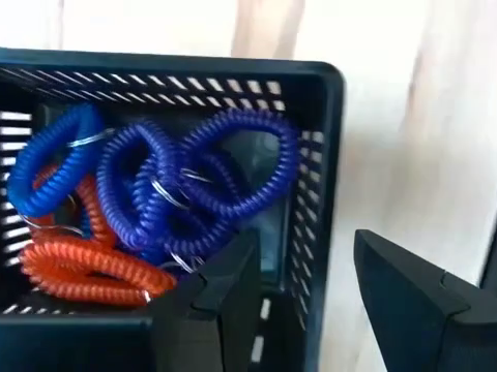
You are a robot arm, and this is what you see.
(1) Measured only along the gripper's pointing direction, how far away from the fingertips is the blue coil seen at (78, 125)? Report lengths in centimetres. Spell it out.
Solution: Six centimetres
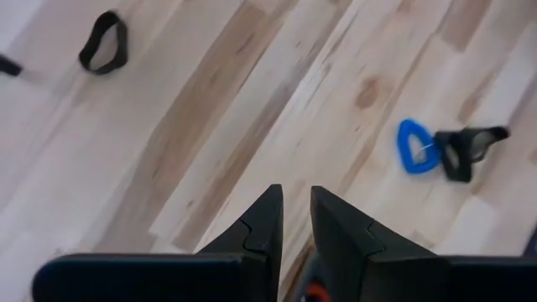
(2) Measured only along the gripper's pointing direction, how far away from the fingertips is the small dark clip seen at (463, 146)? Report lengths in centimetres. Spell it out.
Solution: Sixteen centimetres
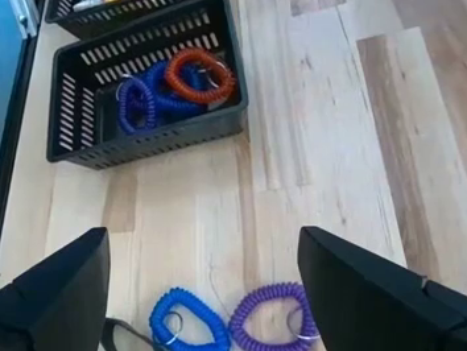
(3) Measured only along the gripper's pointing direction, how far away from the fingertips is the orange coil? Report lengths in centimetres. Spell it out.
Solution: Twenty-seven centimetres
